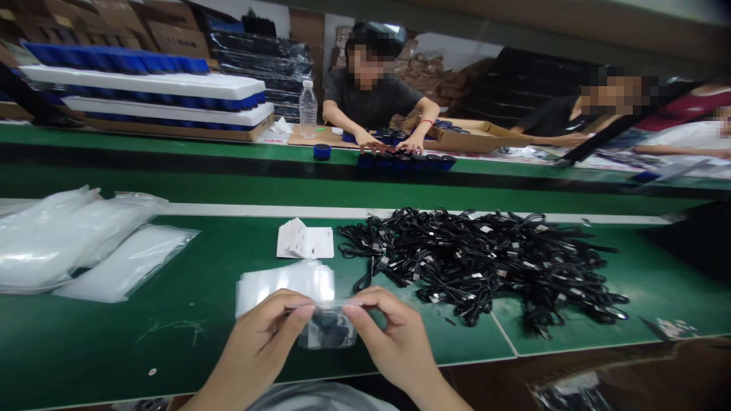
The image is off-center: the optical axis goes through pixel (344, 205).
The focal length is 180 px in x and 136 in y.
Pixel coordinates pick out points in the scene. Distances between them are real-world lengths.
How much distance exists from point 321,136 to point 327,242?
25.55 inches

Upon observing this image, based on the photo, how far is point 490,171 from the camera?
762mm

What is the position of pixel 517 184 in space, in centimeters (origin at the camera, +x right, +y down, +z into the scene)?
(98.8, -15.6, 101.9)

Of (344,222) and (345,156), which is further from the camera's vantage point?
(345,156)

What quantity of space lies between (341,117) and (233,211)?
0.559m

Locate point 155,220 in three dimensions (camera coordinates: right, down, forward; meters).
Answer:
(-0.370, 0.040, 0.347)

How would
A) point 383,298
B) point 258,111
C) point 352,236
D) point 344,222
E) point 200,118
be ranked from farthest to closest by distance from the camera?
point 258,111 > point 200,118 > point 344,222 > point 352,236 > point 383,298

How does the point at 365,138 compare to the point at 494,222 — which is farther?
the point at 365,138

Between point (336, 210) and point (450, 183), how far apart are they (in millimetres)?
686

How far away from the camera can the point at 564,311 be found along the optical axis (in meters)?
0.300

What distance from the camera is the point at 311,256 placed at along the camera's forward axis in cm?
32.2

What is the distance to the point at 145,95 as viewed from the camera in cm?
54.8

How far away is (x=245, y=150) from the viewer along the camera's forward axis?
654 millimetres

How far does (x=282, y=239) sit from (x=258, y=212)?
0.441ft

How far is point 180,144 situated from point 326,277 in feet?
2.515

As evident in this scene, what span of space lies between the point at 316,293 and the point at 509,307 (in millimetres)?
328

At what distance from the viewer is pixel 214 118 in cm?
58.6

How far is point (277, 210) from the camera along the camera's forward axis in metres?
0.409

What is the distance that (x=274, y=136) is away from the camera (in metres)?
0.725

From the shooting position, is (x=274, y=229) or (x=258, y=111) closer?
(x=274, y=229)

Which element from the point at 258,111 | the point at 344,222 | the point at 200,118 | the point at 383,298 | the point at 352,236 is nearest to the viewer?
the point at 383,298

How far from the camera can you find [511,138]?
0.775 m

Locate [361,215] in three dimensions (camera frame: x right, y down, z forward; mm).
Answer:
(38, 30, 419)
